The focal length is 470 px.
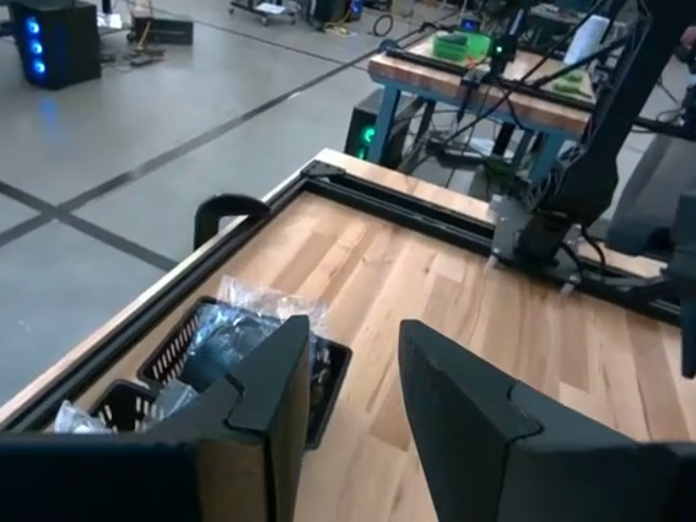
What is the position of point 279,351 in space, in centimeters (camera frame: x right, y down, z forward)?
(-1.3, 1.6, 8.4)

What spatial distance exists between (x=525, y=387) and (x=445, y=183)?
9.694 feet

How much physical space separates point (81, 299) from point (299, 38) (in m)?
4.763

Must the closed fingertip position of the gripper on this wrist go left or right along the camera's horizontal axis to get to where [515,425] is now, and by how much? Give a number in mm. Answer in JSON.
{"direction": "right", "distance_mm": 20}

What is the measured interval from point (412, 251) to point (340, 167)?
0.239 metres

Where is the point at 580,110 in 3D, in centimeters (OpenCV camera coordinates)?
(80.1, -52.0, 168.7)

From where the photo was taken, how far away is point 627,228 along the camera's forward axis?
398 millimetres

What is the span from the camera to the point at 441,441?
81 mm

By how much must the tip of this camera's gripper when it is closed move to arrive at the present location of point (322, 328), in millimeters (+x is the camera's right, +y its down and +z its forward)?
(-26, 43, 329)

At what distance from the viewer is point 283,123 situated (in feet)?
11.498

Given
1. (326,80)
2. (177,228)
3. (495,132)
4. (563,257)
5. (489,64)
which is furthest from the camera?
(326,80)

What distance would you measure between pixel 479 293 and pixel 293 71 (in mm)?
4497

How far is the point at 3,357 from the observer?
4.550 ft

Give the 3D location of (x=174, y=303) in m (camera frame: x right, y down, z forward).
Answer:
(-0.193, 0.048, 0.508)

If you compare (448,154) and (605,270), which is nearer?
(605,270)

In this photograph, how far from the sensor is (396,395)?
0.479 metres

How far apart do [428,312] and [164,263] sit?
1.612m

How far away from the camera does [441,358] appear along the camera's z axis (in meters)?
0.083

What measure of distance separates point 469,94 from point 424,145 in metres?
1.406

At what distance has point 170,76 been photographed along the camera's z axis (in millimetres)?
3926

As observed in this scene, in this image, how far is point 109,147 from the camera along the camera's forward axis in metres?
2.719

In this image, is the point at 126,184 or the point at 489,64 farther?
the point at 126,184

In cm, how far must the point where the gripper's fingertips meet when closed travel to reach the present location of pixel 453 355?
3.1

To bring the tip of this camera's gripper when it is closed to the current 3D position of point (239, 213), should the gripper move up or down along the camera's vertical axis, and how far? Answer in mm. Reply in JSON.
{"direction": "up", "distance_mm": 85}

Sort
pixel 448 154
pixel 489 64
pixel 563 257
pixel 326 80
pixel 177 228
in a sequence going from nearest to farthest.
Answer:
1. pixel 563 257
2. pixel 489 64
3. pixel 177 228
4. pixel 448 154
5. pixel 326 80

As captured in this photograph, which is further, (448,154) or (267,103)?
(267,103)

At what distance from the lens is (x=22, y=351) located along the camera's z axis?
4.667 ft
